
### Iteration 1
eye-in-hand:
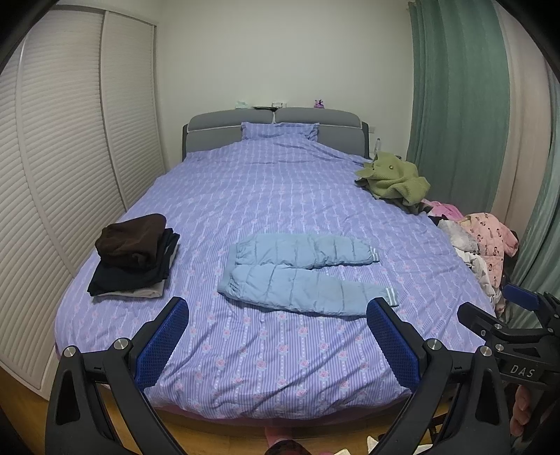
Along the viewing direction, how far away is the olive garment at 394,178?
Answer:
Maybe 1.062 metres.
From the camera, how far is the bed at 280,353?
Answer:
The bed at 280,353 sits about 0.467 metres away.
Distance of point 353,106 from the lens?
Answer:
It's roughly 1.908 metres from the lens.
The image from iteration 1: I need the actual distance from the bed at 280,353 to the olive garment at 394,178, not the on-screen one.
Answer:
About 1.083 metres.

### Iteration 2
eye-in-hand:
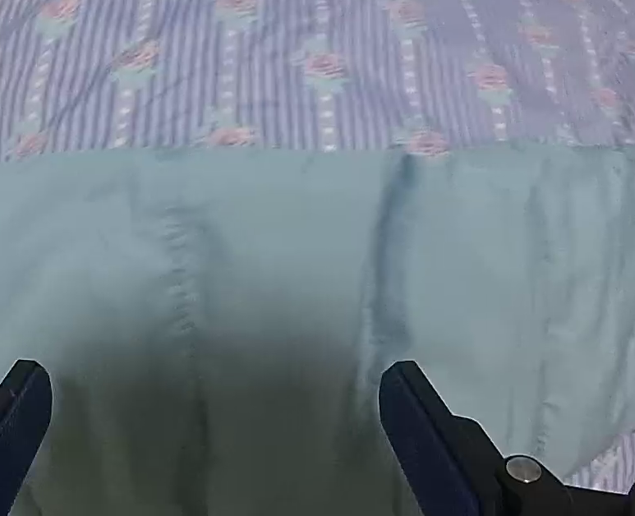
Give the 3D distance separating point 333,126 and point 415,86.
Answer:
Roughly 0.058 metres.
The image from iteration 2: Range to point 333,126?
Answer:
It's 0.249 metres away.

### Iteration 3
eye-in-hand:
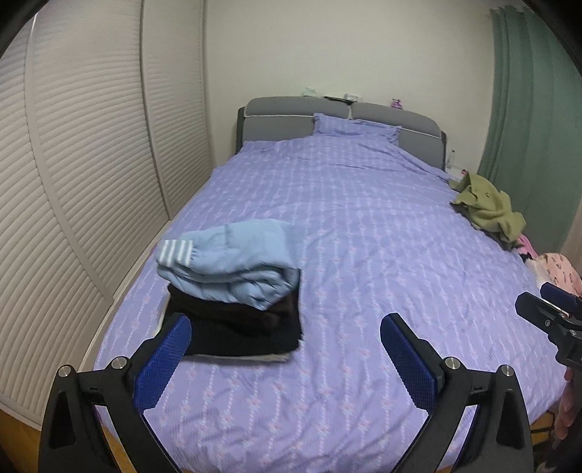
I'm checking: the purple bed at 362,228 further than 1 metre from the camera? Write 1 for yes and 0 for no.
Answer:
0
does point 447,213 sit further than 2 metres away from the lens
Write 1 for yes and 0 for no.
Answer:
0
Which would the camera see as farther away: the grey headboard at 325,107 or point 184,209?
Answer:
The grey headboard at 325,107 is more distant.
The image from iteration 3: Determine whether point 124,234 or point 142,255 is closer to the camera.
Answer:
Point 124,234 is closer.
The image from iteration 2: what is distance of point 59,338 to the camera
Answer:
Roughly 0.135 metres.
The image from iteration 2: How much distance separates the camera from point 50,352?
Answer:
0.134 metres.
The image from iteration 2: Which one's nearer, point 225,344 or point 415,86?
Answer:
I'd say point 225,344.
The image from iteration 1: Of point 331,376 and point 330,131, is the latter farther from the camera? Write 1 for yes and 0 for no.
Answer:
1
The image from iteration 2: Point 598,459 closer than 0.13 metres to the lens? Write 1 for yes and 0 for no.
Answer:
0
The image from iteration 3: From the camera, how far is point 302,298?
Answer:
It's about 0.560 metres away.
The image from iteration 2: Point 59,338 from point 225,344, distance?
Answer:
Roughly 0.050 metres.
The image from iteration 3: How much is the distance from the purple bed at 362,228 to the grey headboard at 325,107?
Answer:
About 1.378 metres, straight-line.
